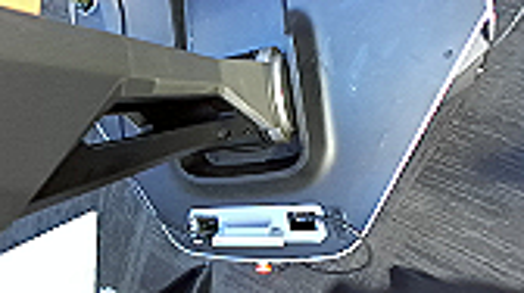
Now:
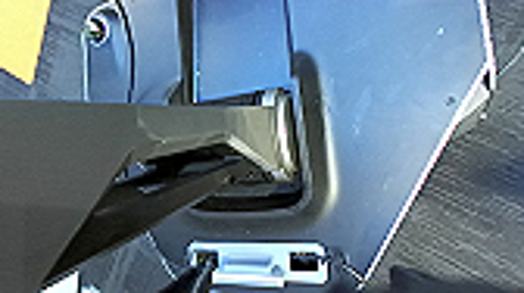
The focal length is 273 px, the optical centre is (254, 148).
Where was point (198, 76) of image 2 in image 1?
[191, 42]
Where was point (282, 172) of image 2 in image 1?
[279, 132]
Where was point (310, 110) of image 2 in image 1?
[306, 70]
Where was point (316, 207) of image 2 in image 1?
[313, 167]
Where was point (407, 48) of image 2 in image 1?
[404, 1]
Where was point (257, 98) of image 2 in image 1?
[251, 58]
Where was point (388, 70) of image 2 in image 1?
[385, 25]
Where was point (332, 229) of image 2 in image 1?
[329, 188]
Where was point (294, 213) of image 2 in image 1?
[291, 175]
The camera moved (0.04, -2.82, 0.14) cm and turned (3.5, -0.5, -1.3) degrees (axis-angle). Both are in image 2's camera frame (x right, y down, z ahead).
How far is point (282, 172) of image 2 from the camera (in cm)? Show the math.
Same point in image 1: (279, 132)
Lens distortion: small
With the camera's turn undone = (279, 132) rotated by (-3.5, 0.5, 1.3) degrees = (282, 149)
Shift in y = 149 - 172 = -23 px
Pixels from centre = 149 - 148 = 1 px
Depth = (focal length * move down - pixels from centre * move ahead) / shift = (273 * (-2.82) - 1 * 0.14) / (-23) = (-769.86 - 0.14) / (-23) = -770 / (-23) = 33.5 cm
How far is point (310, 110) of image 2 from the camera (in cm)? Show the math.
Same point in image 1: (306, 70)
Lens distortion: small
With the camera's turn undone = (306, 70) rotated by (-3.5, 0.5, 1.3) degrees = (309, 89)
Shift in y = 89 - 110 = -21 px
Pixels from centre = 89 - 148 = -59 px
Depth = (focal length * move down - pixels from centre * move ahead) / shift = (273 * (-2.82) - (-59) * 0.14) / (-21) = (-769.86 - (-8.26)) / (-21) = -761.6 / (-21) = 36.3 cm
